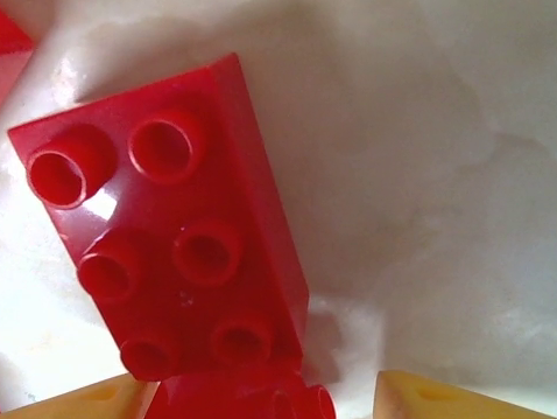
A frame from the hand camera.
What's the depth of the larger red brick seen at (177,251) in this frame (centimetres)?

About 6.5 centimetres

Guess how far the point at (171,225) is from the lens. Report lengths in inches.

About 2.6 inches

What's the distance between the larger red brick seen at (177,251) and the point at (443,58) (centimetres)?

About 5.0 centimetres

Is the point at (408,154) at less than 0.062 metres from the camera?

No

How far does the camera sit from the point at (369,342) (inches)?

About 3.7 inches

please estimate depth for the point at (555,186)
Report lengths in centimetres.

About 7.7 centimetres

